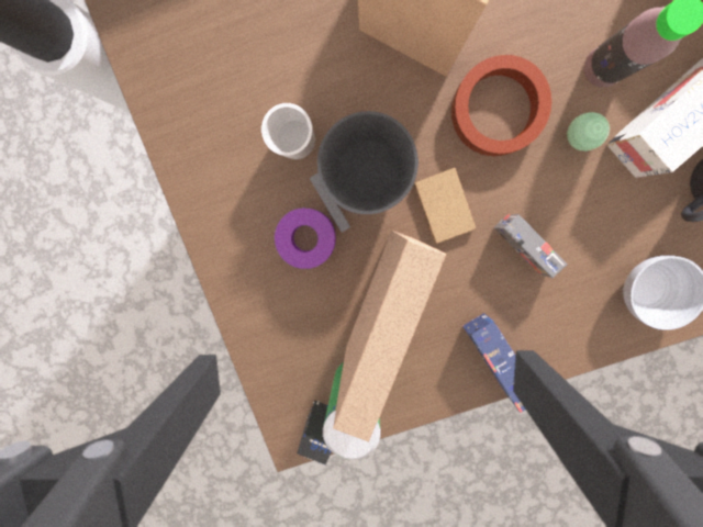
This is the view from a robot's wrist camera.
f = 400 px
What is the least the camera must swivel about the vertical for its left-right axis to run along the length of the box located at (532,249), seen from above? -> 45°.
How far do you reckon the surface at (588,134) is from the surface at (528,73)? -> 9 centimeters.
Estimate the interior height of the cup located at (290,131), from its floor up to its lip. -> 5 centimeters.
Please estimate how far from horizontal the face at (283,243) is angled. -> 0°.
